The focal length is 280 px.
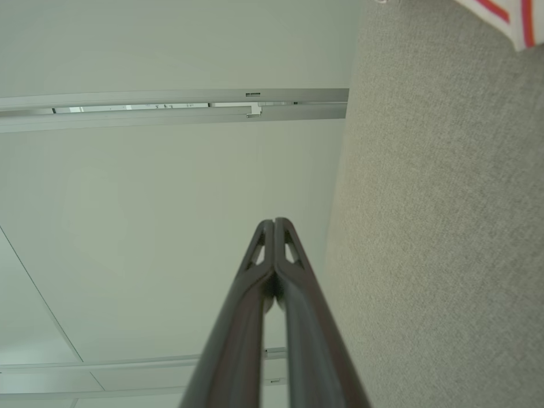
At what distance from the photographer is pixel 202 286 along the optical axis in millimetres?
917

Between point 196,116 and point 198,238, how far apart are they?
34.9 centimetres

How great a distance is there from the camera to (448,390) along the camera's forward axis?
18.4 centimetres

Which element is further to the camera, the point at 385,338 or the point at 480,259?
the point at 385,338

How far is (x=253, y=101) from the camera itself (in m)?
0.640

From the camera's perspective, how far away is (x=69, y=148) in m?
0.659

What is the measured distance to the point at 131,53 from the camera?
22.51 inches

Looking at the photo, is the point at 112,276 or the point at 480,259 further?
the point at 112,276

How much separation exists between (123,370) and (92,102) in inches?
43.01

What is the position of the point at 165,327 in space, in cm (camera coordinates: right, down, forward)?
(-38.9, 45.1, 101.2)

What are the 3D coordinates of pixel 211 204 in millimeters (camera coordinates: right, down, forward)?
(-165, 3, 764)

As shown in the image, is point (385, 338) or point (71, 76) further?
point (71, 76)

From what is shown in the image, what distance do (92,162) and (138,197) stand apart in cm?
13.7

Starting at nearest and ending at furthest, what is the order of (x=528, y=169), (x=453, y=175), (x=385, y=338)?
(x=528, y=169) → (x=453, y=175) → (x=385, y=338)

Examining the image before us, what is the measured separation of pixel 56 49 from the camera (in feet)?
1.819

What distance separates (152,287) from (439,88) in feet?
3.091

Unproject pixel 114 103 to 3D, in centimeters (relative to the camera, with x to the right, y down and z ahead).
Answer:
(-35.3, -22.5, 61.9)

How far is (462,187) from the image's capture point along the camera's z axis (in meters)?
0.166

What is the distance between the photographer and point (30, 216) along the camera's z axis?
0.746m

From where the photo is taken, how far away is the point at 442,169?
182 mm

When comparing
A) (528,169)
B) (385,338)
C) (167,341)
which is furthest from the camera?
(167,341)

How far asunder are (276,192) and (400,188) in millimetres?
539

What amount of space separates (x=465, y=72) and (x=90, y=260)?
979 mm
